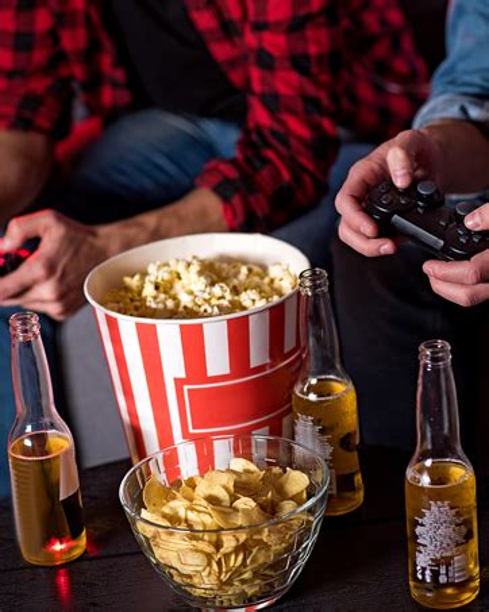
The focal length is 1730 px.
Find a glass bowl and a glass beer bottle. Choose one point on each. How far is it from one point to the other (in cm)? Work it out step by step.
Glass bowl: pixel (230, 549), depth ≈ 139.4 cm
Glass beer bottle: pixel (441, 492), depth ≈ 143.1 cm
Difference across the image ≈ 17.9 cm
Depth difference = 143.1 - 139.4 = 3.7 cm
Straight-line distance = √(difference across the image² + depth difference²) = √(17.9² + 3.7²) = 18.3 cm
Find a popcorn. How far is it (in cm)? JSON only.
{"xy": [200, 288], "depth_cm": 170.2}
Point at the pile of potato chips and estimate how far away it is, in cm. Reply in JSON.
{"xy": [227, 530], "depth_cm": 139.0}
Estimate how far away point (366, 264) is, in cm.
216.7
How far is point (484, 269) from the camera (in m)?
1.608
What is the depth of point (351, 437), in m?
1.601
